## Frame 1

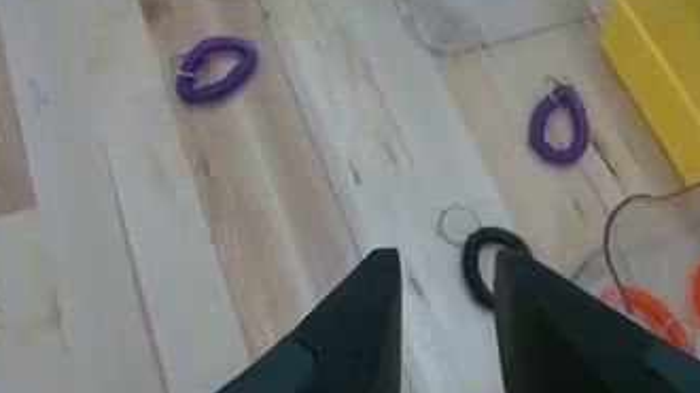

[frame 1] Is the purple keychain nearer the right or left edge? right
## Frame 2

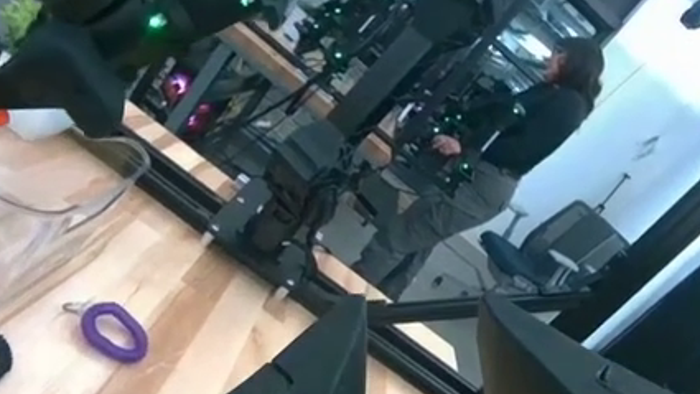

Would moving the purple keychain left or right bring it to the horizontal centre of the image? right
